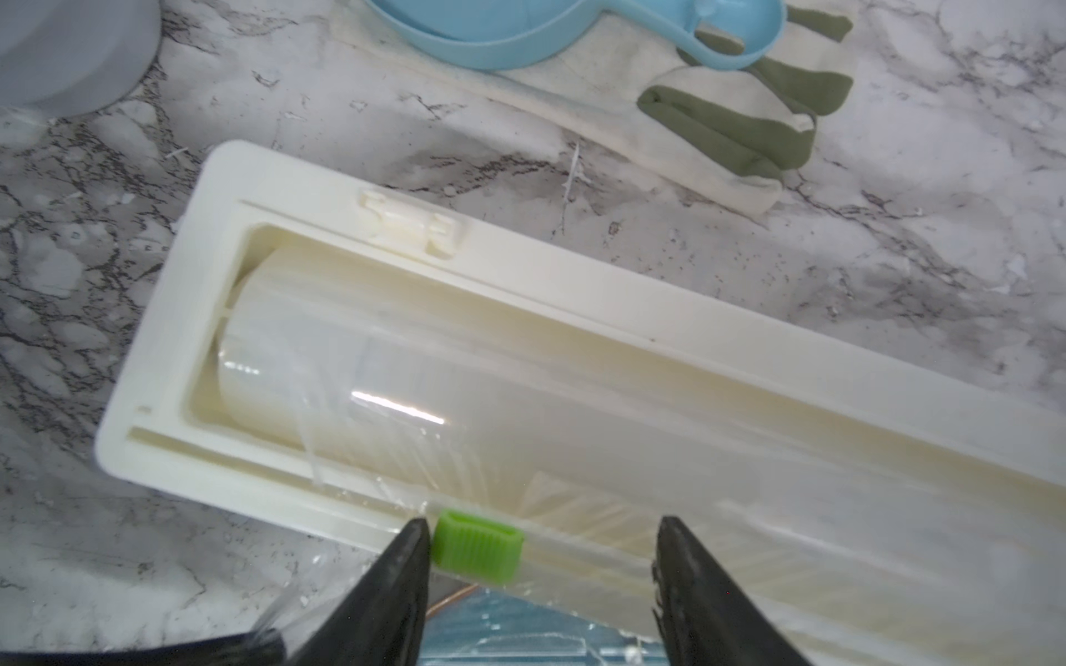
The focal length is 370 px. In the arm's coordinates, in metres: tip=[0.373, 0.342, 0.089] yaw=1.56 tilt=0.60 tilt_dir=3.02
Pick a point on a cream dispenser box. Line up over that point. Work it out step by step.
Cream dispenser box: pixel (518, 298)
Spot straight below the gripper: (523, 471)
Error right in the image ≈ -0.006 m
Error up in the image ≈ 0.061 m
Image right, in the arm's axes = (cos(yaw), sin(yaw)) = (cos(1.56), sin(1.56)) = (0.011, 1.000)
Image up, in the arm's axes = (-sin(yaw), cos(yaw)) = (-1.000, 0.011)
Move = error right · image right + error up · image up = -0.006 · (0.011, 1.000) + 0.061 · (-1.000, 0.011) = (-0.061, -0.005) m
Target = tip + move = (0.373, 0.342) + (-0.061, -0.005) = (0.312, 0.337) m
Length of the move = √((-0.061)² + (-0.005)²) = 0.061 m
Already lined up (within 0.02 m)? 0.061 ≥ 0.02, so no
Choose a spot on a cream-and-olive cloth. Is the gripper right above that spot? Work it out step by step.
Cream-and-olive cloth: pixel (743, 116)
Spot straight below the gripper: (523, 471)
Error right in the image ≈ 0.107 m
Error up in the image ≈ 0.163 m
Image right, in the arm's axes = (cos(yaw), sin(yaw)) = (cos(1.56), sin(1.56)) = (0.011, 1.000)
Image up, in the arm's axes = (-sin(yaw), cos(yaw)) = (-1.000, 0.011)
Move = error right · image right + error up · image up = 0.107 · (0.011, 1.000) + 0.163 · (-1.000, 0.011) = (-0.162, 0.109) m
Target = tip + move = (0.373, 0.342) + (-0.162, 0.109) = (0.211, 0.451) m
Length of the move = √((-0.162)² + 0.109²) = 0.195 m
Lined up (within 0.02 m)? 0.195 ≥ 0.02, so no
